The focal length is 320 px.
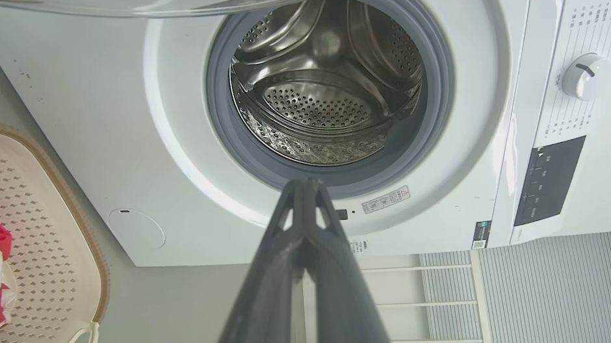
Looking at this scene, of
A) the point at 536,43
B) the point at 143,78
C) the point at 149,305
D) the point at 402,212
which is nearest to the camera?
the point at 536,43

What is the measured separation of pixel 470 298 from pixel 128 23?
6.966ft

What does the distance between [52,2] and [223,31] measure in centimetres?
21.3

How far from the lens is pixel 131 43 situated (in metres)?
0.412

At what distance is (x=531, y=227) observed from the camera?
1.774 ft

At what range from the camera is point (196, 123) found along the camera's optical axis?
0.491 meters

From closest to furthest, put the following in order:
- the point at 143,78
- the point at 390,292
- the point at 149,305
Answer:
the point at 143,78
the point at 149,305
the point at 390,292

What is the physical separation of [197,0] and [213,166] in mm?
248

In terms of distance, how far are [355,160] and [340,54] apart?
357mm

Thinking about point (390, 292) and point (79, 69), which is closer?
point (79, 69)

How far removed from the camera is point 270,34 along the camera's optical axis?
0.766 m

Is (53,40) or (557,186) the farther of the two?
(557,186)

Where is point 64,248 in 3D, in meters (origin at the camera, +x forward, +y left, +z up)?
(0.442, 0.335, -0.107)

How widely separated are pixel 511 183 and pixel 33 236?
700mm

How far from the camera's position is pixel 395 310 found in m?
1.983

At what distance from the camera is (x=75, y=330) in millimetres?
419

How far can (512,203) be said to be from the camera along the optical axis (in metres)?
0.509

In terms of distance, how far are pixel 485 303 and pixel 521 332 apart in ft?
0.799

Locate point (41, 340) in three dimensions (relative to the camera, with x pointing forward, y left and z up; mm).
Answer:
(407, 344, -220)

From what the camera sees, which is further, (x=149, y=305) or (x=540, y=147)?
(x=149, y=305)

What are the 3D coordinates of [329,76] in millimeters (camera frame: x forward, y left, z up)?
(825, -60, 245)

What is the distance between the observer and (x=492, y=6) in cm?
36.0

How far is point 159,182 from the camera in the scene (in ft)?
1.781
